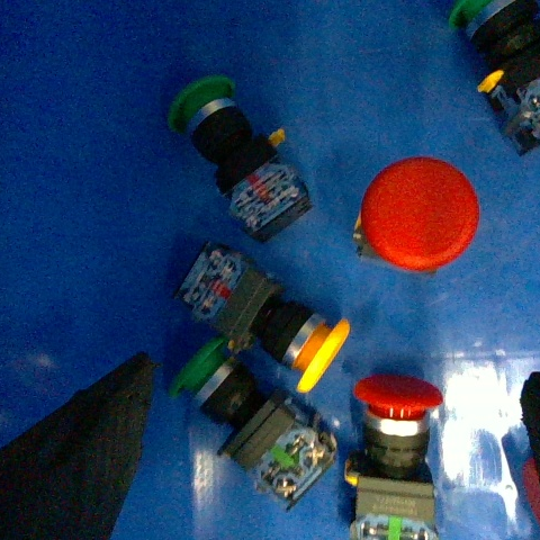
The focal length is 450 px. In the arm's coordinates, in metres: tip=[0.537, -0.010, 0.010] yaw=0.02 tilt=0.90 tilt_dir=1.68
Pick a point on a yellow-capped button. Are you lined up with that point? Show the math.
Yellow-capped button: at (323, 354)
Going straight down, the gripper lands at: (337, 412)
Gap right in the image: about -0.005 m
Gap up in the image: about 0.020 m
Image right, in the arm's axes = (cos(yaw), sin(yaw)) = (cos(0.02), sin(0.02)) = (1.000, 0.020)
Image up, in the arm's axes = (-sin(yaw), cos(yaw)) = (-0.020, 1.000)
Move = gap right * image right + gap up * image up = -0.005 * (1.000, 0.020) + 0.020 * (-0.020, 1.000) = (-0.005, 0.020) m
Goal = tip + move = (0.537, -0.010) + (-0.005, 0.020) = (0.532, 0.010) m
Distance to move = sqrt((-0.005)^2 + 0.020^2) = 0.021 m
Lined up (within 0.02 m)? 0.021 >= 0.02, so no
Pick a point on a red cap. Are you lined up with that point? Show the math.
Red cap: at (419, 215)
Going straight down, the gripper lands at: (337, 412)
Gap right in the image: about 0.027 m
Gap up in the image: about 0.052 m
Image right, in the arm's axes = (cos(yaw), sin(yaw)) = (cos(0.02), sin(0.02)) = (1.000, 0.020)
Image up, in the arm's axes = (-sin(yaw), cos(yaw)) = (-0.020, 1.000)
Move = gap right * image right + gap up * image up = 0.027 * (1.000, 0.020) + 0.052 * (-0.020, 1.000) = (0.026, 0.053) m
Goal = tip + move = (0.537, -0.010) + (0.026, 0.053) = (0.563, 0.043) m
Distance to move = sqrt(0.026^2 + 0.053^2) = 0.059 m
Lined up (within 0.02 m)? 0.059 >= 0.02, so no
